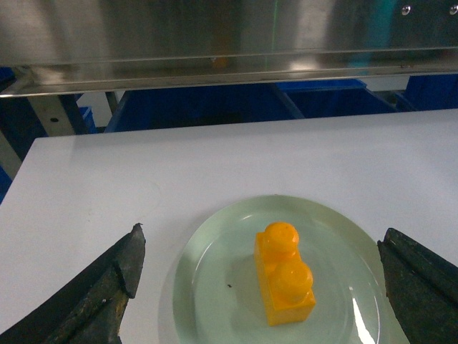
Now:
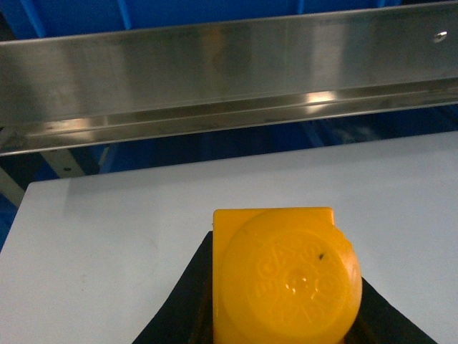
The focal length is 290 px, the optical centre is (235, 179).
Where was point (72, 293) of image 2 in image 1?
[79, 223]
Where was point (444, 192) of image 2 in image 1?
[416, 153]
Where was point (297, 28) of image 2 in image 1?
out of view
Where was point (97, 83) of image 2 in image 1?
[118, 27]
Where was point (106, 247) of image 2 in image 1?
[112, 188]
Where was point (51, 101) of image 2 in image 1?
[74, 42]
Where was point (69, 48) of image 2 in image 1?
out of view
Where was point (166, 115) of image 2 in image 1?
[175, 67]
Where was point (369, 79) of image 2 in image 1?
[350, 46]
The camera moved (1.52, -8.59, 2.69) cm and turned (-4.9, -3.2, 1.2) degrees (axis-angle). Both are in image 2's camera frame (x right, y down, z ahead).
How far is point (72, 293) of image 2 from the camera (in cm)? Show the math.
In image 1: (79, 223)
Lens distortion: small
Without the rotation = (79, 223) rotated by (4.9, 3.2, -1.2) degrees = (101, 200)
Disparity in y = 200 - 293 = -93 px
Pixels from centre = 200 - 179 = 21 px
Depth = (focal length * move down - pixels from centre * move ahead) / disparity = (290 * (-8.59) - 21 * 2.69) / (-93) = (-2491.1 - 56.49) / (-93) = -2547.59 / (-93) = 27.4 cm
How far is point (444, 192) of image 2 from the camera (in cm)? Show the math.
In image 1: (416, 153)
Lens distortion: small
Without the rotation = (416, 153) rotated by (4.9, 3.2, -1.2) degrees = (441, 122)
Disparity in y = 122 - 192 = -70 px
Pixels from centre = 122 - 179 = -57 px
Depth = (focal length * move down - pixels from centre * move ahead) / disparity = (290 * (-8.59) - (-57) * 2.69) / (-70) = (-2491.1 - (-153.33)) / (-70) = -2337.77 / (-70) = 33.4 cm
